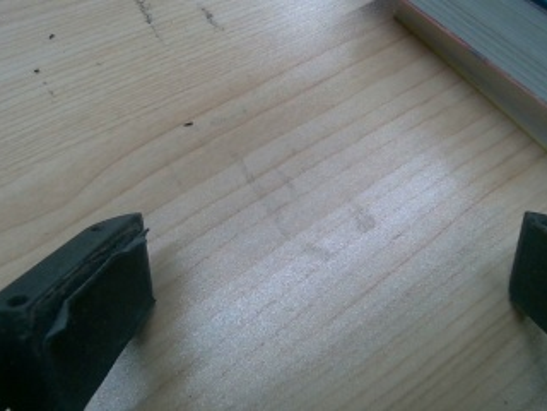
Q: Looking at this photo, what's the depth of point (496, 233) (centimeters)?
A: 10.2 centimeters.
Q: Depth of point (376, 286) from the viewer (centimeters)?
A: 9.7 centimeters.
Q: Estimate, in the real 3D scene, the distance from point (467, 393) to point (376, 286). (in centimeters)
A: 3.2 centimeters.
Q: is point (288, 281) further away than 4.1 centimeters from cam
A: Yes.
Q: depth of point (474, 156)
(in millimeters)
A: 113 millimeters.
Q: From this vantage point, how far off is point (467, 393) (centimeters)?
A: 8.5 centimeters.
